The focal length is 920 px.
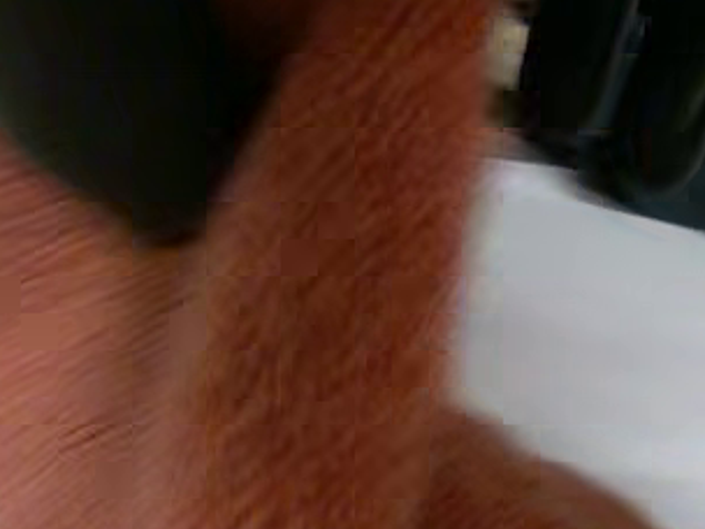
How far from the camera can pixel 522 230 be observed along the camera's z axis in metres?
0.342

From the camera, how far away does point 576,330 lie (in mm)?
273

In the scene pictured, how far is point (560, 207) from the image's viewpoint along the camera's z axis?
37.9 centimetres

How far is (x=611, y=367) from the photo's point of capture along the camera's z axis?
256mm

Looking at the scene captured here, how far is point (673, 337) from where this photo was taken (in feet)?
0.948
